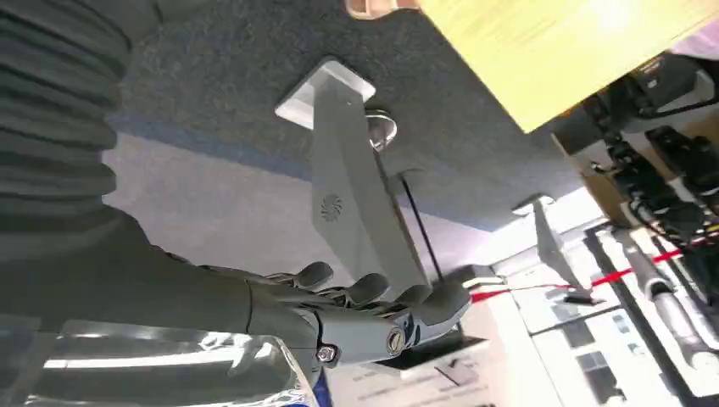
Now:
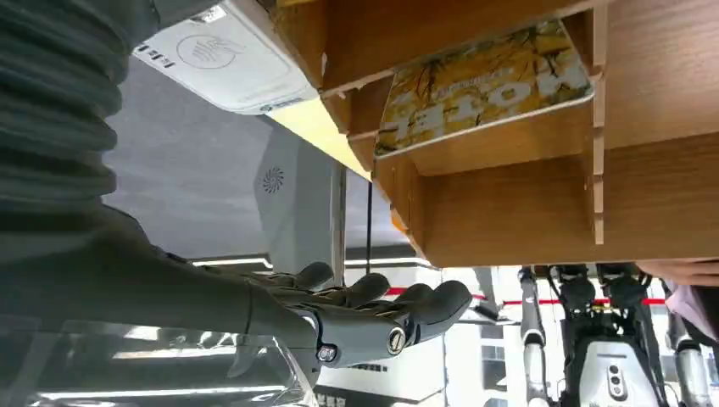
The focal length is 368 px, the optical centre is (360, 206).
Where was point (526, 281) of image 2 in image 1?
[620, 233]
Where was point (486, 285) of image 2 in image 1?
[565, 272]
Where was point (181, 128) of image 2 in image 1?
[219, 217]
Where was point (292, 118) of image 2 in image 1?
out of view
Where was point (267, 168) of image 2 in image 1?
[320, 203]
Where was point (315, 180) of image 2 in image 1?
[371, 197]
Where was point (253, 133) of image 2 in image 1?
[286, 197]
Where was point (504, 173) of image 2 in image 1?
out of view
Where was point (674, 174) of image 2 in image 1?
out of view
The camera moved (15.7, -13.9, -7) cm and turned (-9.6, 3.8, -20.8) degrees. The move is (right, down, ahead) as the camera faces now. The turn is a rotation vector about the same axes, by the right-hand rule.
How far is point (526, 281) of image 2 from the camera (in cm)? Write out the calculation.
Same point in image 1: (620, 233)
Lens distortion: small
Without the rotation = (620, 233) rotated by (9.6, -3.8, 20.8) degrees = (567, 254)
Shift in x = 567 - 526 = 41 px
Pixels from centre = 567 - 360 = 207 px
Depth = (focal length * move right - pixels from centre * move ahead) / shift = (368 * 15.7 - 207 * (-7)) / 41 = (5777.6 - (-1449)) / 41 = 7226.6 / 41 = 176.3 cm
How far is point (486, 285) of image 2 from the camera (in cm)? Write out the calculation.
Same point in image 1: (565, 272)
Lens distortion: small
Without the rotation = (565, 272) rotated by (9.6, -3.8, 20.8) degrees = (506, 270)
Shift in x = 506 - 486 = 20 px
Pixels from centre = 506 - 360 = 146 px
Depth = (focal length * move right - pixels from centre * move ahead) / shift = (368 * 15.7 - 146 * (-7)) / 20 = (5777.6 - (-1022)) / 20 = 6799.6 / 20 = 340.0 cm
